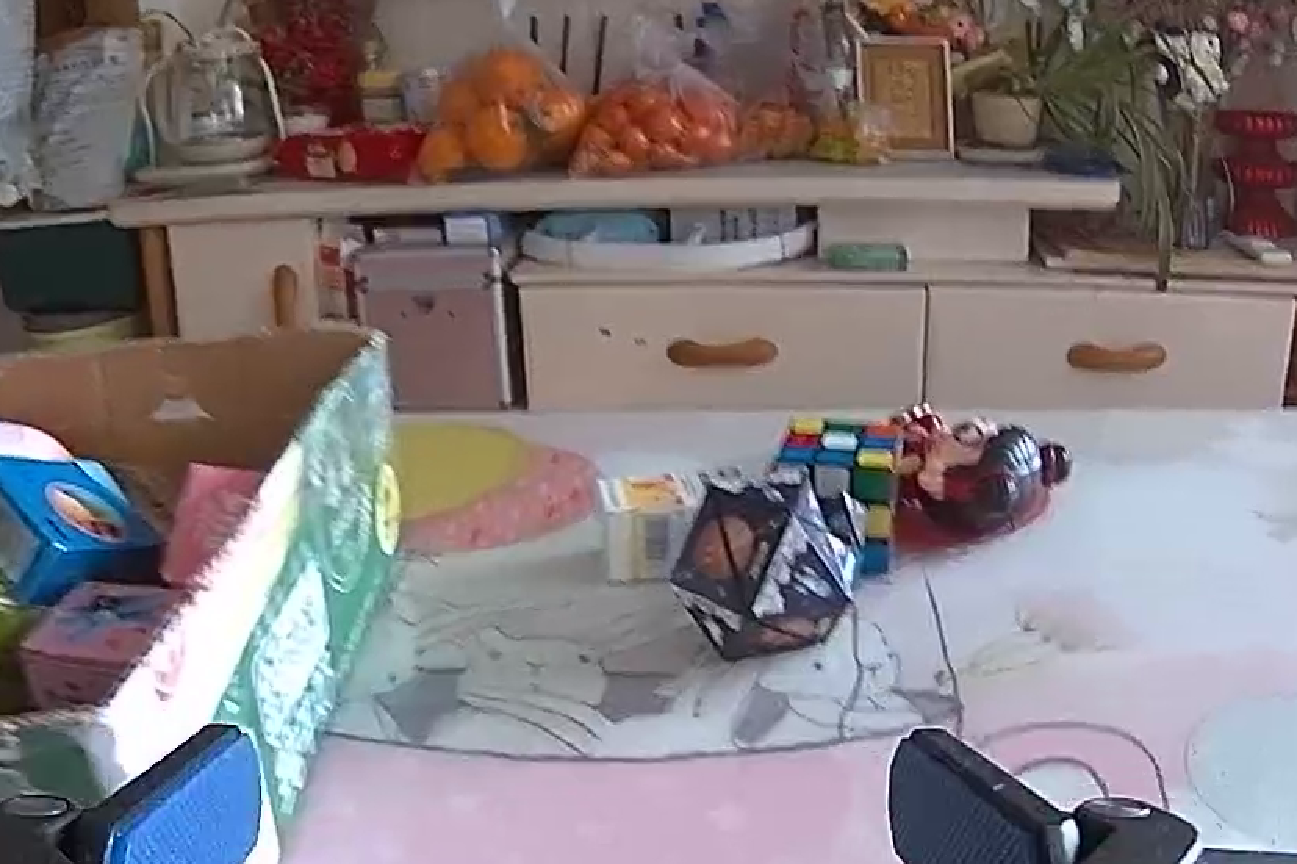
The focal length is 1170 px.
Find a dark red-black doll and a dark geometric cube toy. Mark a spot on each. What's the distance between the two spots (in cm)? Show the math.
Dark red-black doll: at (984, 475), depth ~ 46.3 cm
Dark geometric cube toy: at (768, 564), depth ~ 38.5 cm
Difference across the image ~ 10.8 cm
Depth difference = 46.3 - 38.5 = 7.8 cm
Straight-line distance = sqrt(difference across the image**2 + depth difference**2) = sqrt(10.8**2 + 7.8**2) = 13.3 cm
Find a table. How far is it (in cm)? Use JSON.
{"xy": [1196, 600], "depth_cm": 42.7}
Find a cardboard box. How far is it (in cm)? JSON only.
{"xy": [273, 553], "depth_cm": 33.4}
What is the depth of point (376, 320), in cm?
152.6
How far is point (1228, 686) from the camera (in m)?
0.370
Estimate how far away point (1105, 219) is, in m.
1.420
